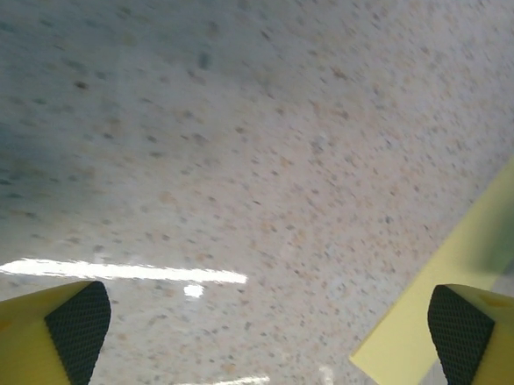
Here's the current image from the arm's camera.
Quick one: lateral offset from the jaws to the yellow paper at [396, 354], in cm?
Answer: 9.4 centimetres right
Estimate the vertical offset, in the tool frame, from the end-effector axis to the yellow paper. (Unit: cm)
Answer: 15.4 centimetres down
What is the distance between the camera and the yellow paper, in cm?
Answer: around 24.4 centimetres
